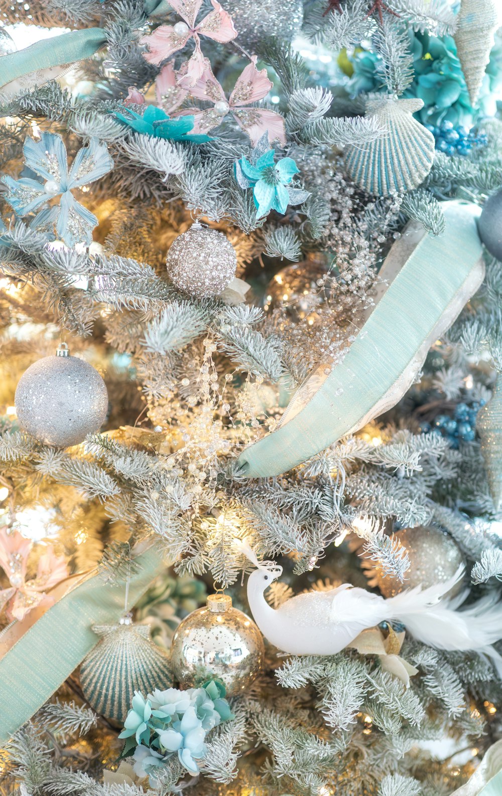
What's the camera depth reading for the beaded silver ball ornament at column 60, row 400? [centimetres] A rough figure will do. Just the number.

71

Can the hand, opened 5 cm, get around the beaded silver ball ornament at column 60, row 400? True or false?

False.

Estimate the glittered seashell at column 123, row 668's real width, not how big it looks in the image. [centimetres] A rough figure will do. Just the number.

8

